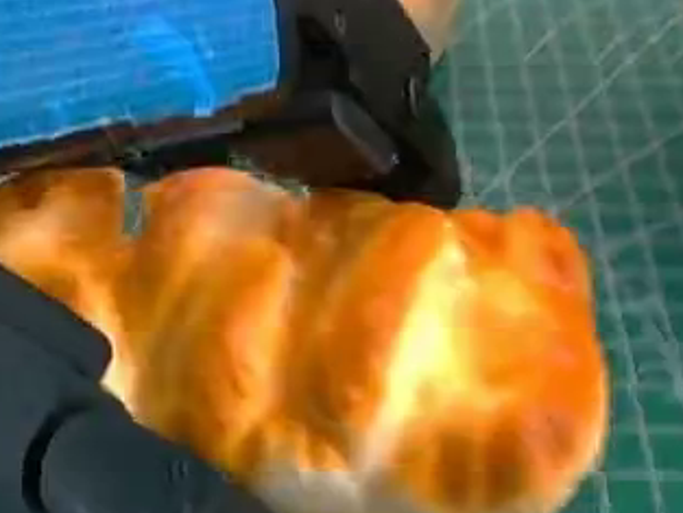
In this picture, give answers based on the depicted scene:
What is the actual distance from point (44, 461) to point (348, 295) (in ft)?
0.176

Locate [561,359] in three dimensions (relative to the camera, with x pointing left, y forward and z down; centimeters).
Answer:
(-3.2, 12.7, 1.5)

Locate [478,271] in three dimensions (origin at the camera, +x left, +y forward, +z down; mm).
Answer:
(-21, 132, 2)

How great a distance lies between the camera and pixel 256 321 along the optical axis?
12.6 cm

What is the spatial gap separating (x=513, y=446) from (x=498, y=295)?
0.023 meters

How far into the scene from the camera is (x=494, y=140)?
0.220 metres

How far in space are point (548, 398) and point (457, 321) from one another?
0.017m

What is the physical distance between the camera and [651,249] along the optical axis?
195 mm

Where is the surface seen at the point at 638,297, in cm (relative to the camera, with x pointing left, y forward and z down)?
(-6.3, 18.5, 0.9)

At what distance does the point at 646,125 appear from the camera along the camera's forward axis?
224mm

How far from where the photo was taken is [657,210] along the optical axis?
0.666ft

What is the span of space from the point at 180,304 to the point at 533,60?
15.2cm

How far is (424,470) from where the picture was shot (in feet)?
0.402

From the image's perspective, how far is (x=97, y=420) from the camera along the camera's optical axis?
9.1cm

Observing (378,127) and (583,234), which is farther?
(583,234)

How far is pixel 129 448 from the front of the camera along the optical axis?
3.69 inches

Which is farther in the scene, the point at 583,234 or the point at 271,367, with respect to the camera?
the point at 583,234

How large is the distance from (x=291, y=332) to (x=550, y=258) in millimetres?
44

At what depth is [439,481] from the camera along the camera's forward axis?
12.3cm

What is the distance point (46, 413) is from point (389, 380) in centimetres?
5.0
